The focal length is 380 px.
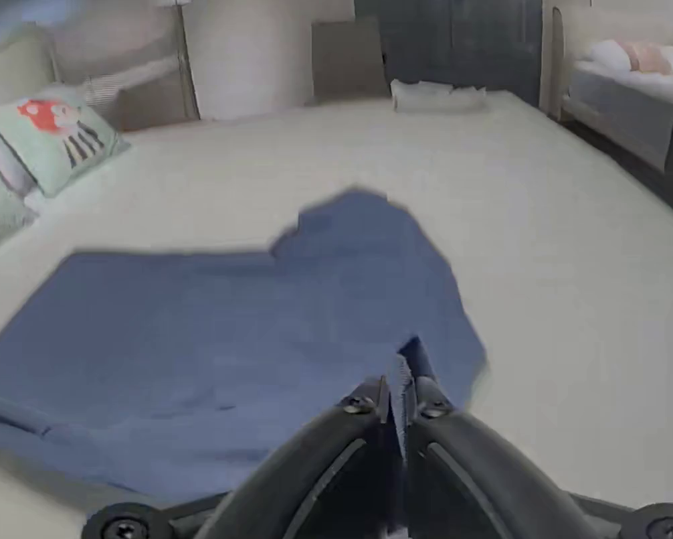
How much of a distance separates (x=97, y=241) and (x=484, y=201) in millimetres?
708

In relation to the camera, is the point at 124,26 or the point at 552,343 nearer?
the point at 552,343

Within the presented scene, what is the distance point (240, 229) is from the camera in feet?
1.983

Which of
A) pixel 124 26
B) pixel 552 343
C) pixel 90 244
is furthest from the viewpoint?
pixel 124 26

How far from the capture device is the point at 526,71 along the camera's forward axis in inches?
95.88

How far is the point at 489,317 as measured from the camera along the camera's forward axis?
0.370m

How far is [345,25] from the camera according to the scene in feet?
5.673

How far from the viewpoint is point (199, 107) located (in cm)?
281.4

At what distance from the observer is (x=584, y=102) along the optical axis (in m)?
2.017

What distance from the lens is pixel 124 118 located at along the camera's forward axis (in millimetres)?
1975

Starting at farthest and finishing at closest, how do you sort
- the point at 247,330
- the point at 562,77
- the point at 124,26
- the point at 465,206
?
1. the point at 562,77
2. the point at 124,26
3. the point at 465,206
4. the point at 247,330

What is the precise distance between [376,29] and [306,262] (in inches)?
69.03

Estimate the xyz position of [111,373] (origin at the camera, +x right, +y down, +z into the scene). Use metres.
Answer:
(-0.253, 0.121, 0.378)

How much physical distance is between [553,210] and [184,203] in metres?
0.679

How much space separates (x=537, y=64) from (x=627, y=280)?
9.375 feet

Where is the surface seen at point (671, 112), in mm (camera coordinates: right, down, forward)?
(1523, -684, 1162)

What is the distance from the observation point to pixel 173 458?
11.23 inches

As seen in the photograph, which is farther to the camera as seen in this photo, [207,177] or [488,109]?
[488,109]

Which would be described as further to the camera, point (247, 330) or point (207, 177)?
point (207, 177)

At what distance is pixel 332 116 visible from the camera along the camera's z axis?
45.41 inches

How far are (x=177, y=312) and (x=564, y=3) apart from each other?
10.572ft

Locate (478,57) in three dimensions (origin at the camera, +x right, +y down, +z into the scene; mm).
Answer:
(1045, -1604, 2437)

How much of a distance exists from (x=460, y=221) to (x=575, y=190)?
240mm
